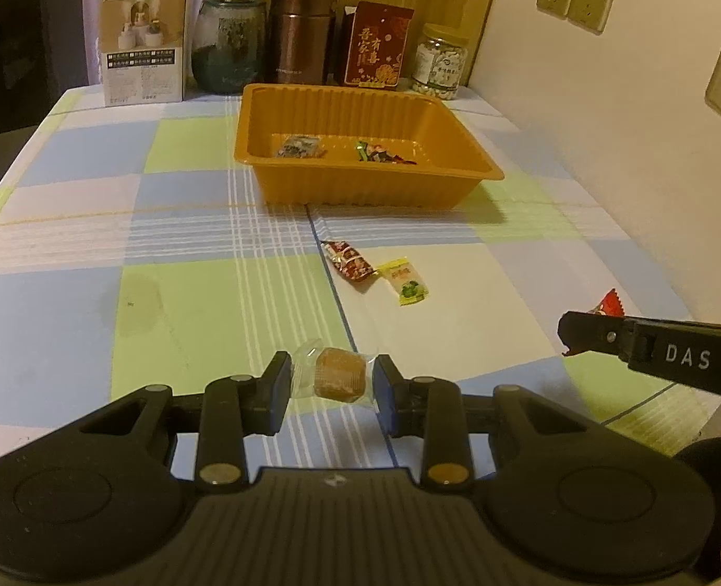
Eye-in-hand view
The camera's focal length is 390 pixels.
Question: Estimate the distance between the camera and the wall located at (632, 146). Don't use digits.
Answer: Four hundred forty-nine millimetres.

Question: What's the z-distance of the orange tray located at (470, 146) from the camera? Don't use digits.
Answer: Four hundred seventeen millimetres.

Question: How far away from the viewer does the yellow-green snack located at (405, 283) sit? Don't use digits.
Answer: Three hundred seventeen millimetres.

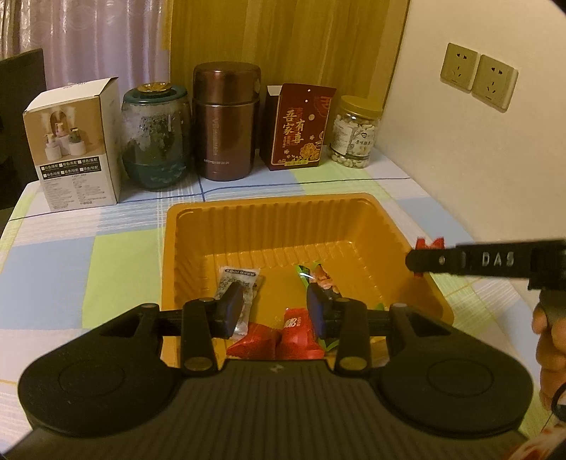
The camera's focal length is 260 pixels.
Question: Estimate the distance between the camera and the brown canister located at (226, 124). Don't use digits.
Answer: Three hundred ninety millimetres.

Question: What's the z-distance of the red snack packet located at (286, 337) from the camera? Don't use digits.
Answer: Two hundred thirty-two millimetres.

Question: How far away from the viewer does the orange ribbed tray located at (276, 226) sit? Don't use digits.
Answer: Three hundred thirty-one millimetres.

